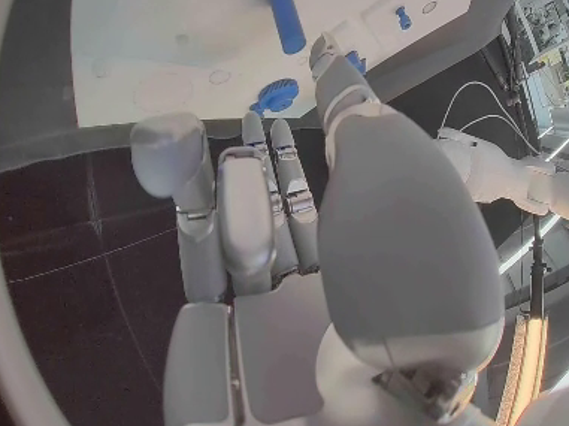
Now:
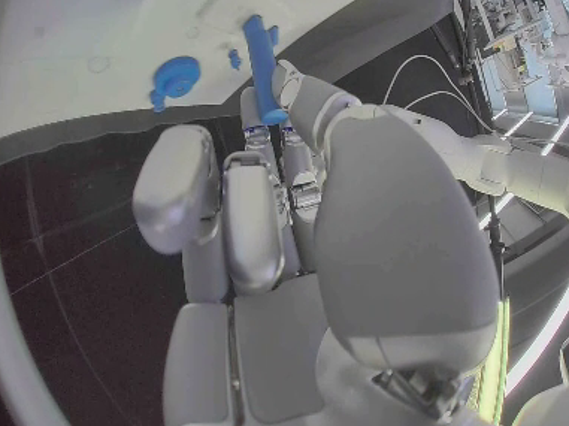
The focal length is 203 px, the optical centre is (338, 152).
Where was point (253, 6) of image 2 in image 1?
[353, 44]
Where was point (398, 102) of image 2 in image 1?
[454, 125]
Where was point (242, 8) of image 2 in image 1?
[345, 45]
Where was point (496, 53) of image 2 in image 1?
[541, 67]
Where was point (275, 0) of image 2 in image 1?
[370, 39]
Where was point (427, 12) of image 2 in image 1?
[479, 39]
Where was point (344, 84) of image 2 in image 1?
[399, 104]
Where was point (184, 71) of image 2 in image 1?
[288, 90]
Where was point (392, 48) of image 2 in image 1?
[445, 70]
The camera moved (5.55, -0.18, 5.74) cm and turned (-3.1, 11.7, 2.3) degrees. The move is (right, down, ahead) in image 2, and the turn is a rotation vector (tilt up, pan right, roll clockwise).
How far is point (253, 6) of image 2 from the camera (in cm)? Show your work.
Match in image 1: (353, 44)
Lens distortion: too large to triangulate
Depth by eye ≈ 18.4 cm
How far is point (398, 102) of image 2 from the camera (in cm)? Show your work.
Match in image 1: (454, 125)
Lens distortion: too large to triangulate
Depth by eye ≈ 70.2 cm
